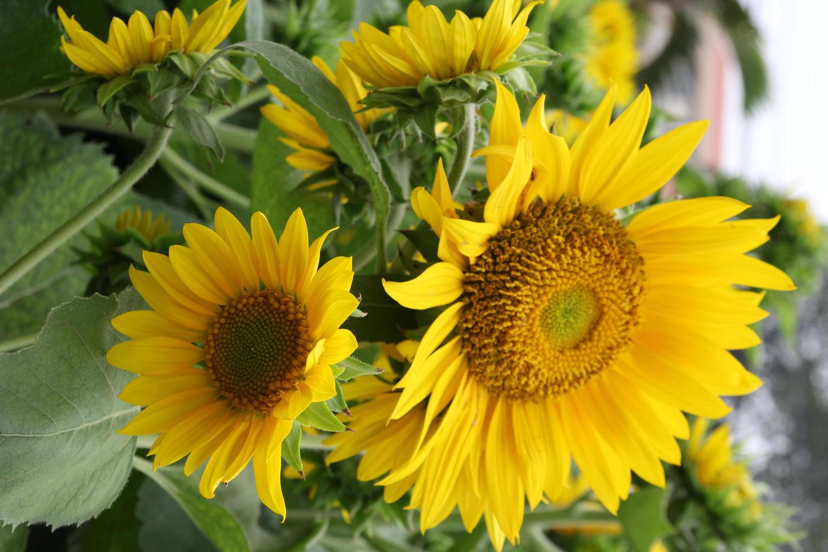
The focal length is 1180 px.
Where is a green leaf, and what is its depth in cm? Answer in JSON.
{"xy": [325, 116], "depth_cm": 55.6}
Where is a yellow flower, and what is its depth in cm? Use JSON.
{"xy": [234, 347], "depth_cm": 53.3}
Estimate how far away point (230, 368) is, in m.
0.531
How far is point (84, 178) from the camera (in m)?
0.739
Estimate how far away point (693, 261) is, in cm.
60.3
